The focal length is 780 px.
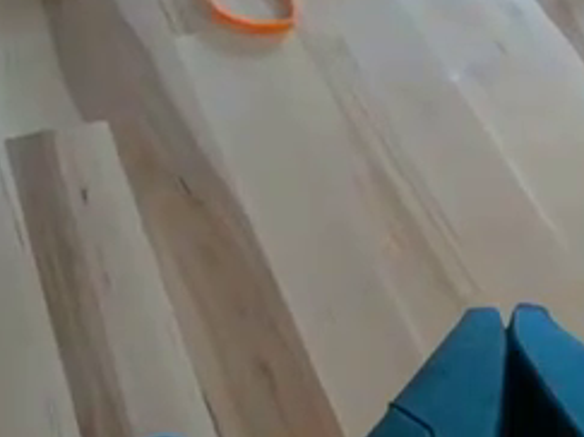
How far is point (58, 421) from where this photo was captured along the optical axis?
301 mm

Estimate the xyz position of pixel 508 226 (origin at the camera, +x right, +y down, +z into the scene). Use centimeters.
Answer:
(10.5, 0.4, 36.6)

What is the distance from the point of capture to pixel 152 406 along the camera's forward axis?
30.6 centimetres

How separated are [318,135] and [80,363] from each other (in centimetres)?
15.3

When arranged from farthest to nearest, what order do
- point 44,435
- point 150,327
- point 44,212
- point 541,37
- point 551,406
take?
point 541,37 > point 44,212 > point 150,327 > point 44,435 > point 551,406

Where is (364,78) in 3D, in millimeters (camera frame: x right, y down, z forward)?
(40, -75, 418)

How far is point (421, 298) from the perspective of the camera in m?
0.340

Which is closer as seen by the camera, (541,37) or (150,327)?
(150,327)

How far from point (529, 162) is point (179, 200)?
0.575ft

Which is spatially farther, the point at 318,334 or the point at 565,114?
the point at 565,114

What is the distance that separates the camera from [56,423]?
0.985ft

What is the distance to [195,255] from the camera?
34.6 centimetres

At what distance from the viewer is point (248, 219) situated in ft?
1.176

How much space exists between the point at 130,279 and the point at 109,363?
1.49 inches

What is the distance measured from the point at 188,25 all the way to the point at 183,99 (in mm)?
55

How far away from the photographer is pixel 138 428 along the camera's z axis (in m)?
0.301

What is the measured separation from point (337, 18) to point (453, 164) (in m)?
0.118

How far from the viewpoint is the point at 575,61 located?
0.441 m

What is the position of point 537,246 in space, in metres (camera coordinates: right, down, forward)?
(0.117, 0.013, 0.361)

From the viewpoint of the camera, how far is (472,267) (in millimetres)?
351

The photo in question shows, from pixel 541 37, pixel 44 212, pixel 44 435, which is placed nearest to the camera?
pixel 44 435

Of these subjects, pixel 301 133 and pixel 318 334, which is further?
pixel 301 133

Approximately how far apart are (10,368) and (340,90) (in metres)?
0.203
